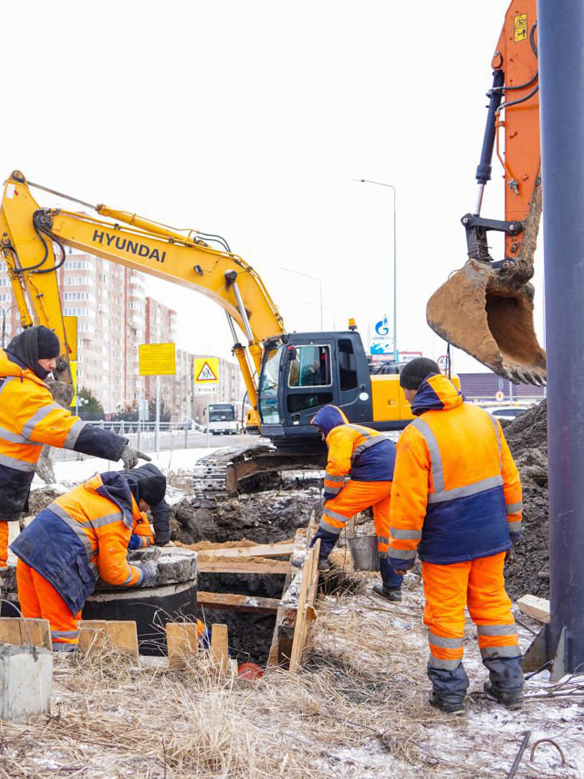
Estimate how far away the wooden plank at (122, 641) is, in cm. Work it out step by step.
Endpoints: (131, 620), (131, 657)
Physical size ≈ 18.7 cm
Size in pixels = 657 - 620 = 37 px
Focal length ≈ 820 px
Distance from the camera = focal length * physical size / size in pixels = 820 * 18.7 / 37 = 414.4 cm
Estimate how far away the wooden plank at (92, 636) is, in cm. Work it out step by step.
Endpoints: (88, 620), (88, 653)
Physical size ≈ 17.0 cm
Size in pixels = 653 - 620 = 33 px
Distance from the camera = focal length * physical size / size in pixels = 820 * 17.0 / 33 = 422.4 cm
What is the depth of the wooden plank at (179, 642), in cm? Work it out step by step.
Endpoints: (182, 622), (182, 668)
Physical size ≈ 22.5 cm
Size in pixels = 668 - 622 = 46 px
Distance from the camera = focal length * physical size / size in pixels = 820 * 22.5 / 46 = 401.1 cm
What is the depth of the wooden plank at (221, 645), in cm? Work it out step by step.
Endpoints: (219, 623), (221, 672)
Physical size ≈ 23.8 cm
Size in pixels = sqrt((221 - 219)^2 + (672 - 623)^2) = 49 px
Distance from the camera = focal length * physical size / size in pixels = 820 * 23.8 / 49 = 398.3 cm
